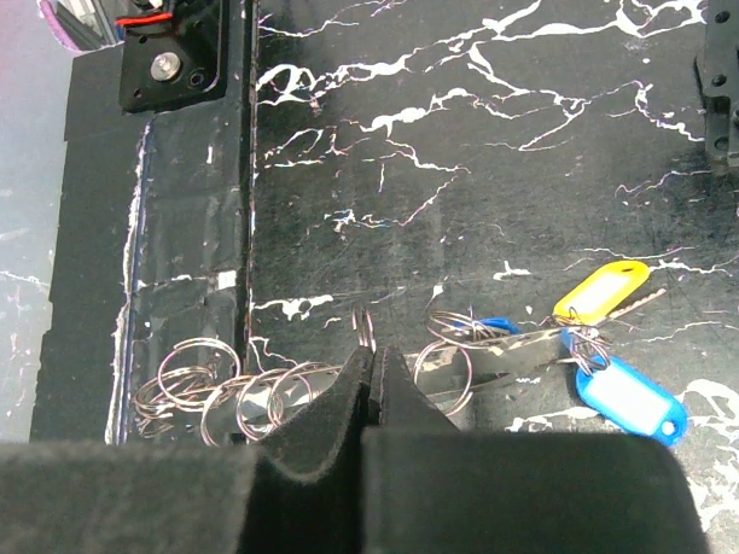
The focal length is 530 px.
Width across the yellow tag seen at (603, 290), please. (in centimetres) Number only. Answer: 1.8
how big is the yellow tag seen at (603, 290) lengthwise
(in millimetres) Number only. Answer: 41
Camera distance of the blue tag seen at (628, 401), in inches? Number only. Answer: 8.1
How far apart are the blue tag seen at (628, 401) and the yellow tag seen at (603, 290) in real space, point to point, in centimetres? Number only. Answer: 4.7
